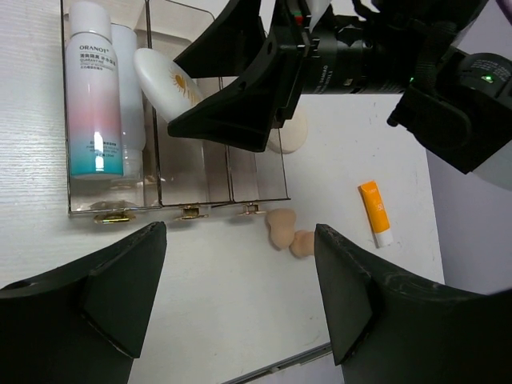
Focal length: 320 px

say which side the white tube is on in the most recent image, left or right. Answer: left
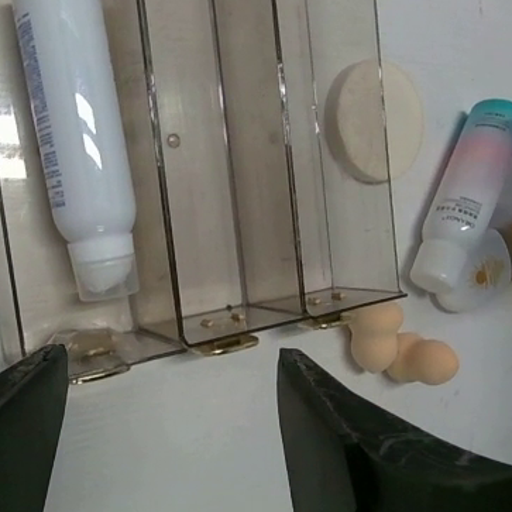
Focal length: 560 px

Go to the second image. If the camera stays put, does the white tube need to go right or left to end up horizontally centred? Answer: right
